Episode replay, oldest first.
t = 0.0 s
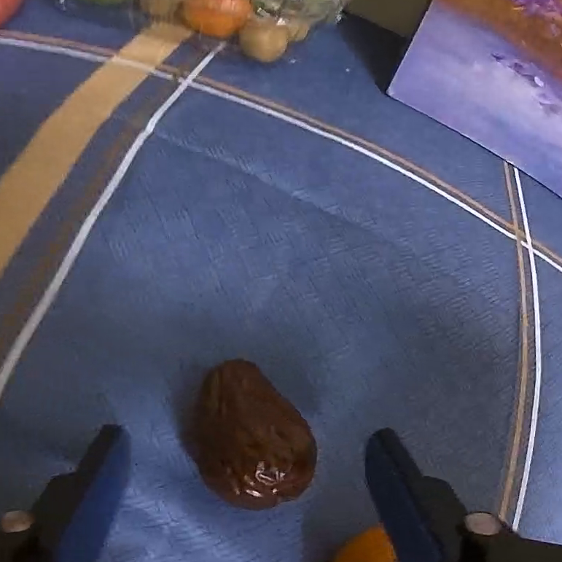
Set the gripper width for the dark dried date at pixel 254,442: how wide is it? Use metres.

0.043

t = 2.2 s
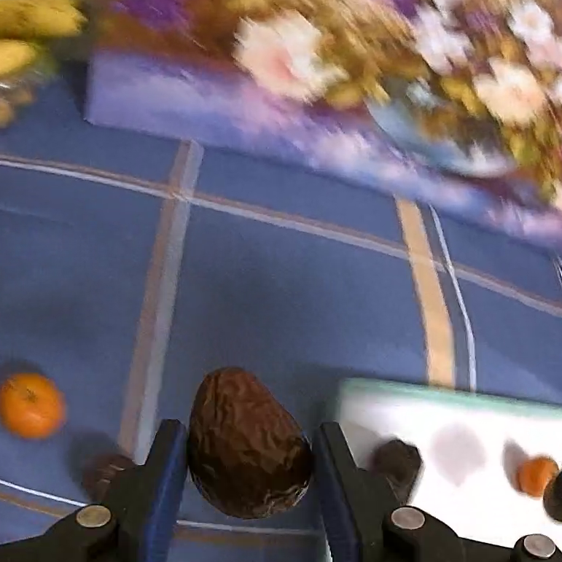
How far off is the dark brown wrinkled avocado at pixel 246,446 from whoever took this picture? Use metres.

0.113

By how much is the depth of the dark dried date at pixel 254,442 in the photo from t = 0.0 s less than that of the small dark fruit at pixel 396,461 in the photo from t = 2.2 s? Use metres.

0.120

